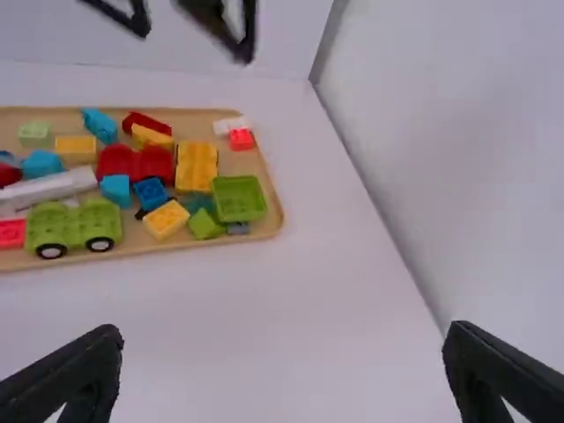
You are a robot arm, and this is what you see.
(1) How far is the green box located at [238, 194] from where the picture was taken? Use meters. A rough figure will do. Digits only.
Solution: 0.47
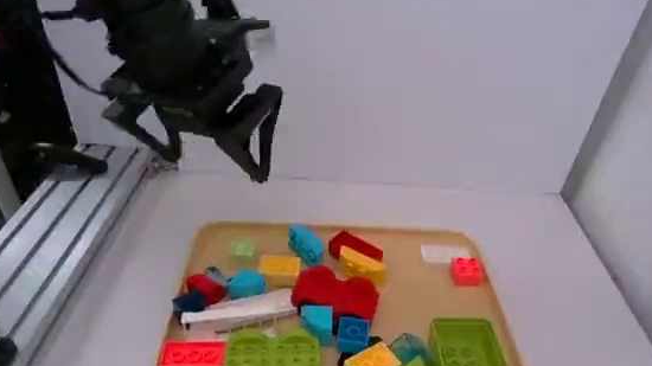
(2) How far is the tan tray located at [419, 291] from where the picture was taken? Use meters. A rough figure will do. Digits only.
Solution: 0.57
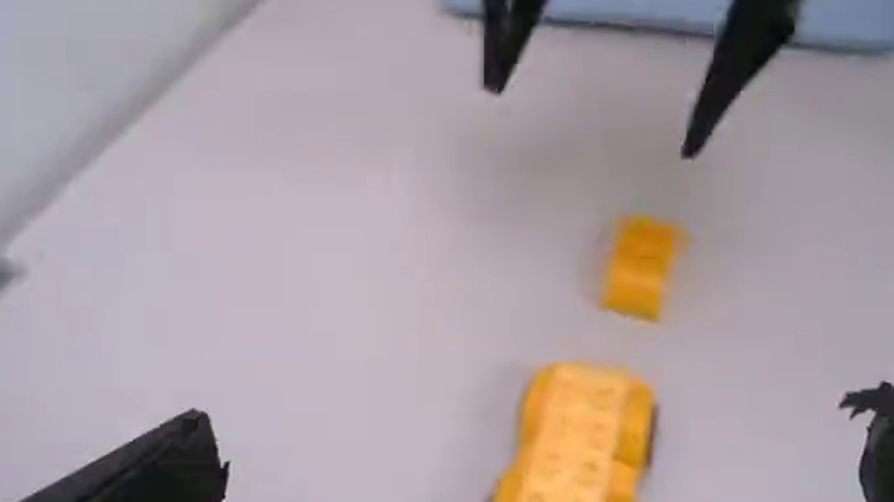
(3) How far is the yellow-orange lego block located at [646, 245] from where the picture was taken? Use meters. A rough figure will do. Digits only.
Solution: 0.35
